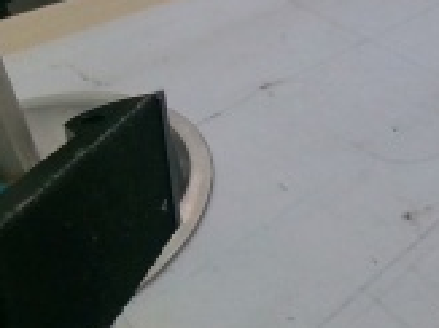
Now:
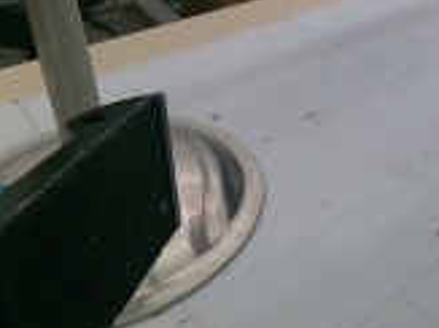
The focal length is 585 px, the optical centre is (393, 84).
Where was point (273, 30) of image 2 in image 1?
out of view
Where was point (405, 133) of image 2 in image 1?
[370, 103]
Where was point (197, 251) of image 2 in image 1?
hidden
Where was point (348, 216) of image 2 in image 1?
[307, 201]
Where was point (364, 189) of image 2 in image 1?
[325, 169]
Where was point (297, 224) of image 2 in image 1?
[250, 212]
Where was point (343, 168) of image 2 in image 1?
[302, 145]
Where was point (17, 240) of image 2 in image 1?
on the gripper
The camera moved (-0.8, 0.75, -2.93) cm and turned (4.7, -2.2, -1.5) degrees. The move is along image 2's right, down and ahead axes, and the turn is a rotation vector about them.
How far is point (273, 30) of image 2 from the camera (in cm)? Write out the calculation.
Match in image 1: out of view, so can't triangulate
Depth by eye ~ 46.5 cm
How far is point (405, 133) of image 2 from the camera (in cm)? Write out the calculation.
Match in image 1: (370, 103)
Lens distortion: small
Corrected for the turn = (370, 103) rotated by (-4.7, 2.2, 1.5) degrees = (391, 151)
Shift in y = 151 - 133 = 18 px
Pixels from centre = 151 - 84 = 67 px
Depth = (focal length * move down - pixels from centre * move ahead) / shift = (585 * 0.75 - 67 * (-2.93)) / 18 = (438.75 - (-196.31)) / 18 = 635.06 / 18 = 35.3 cm
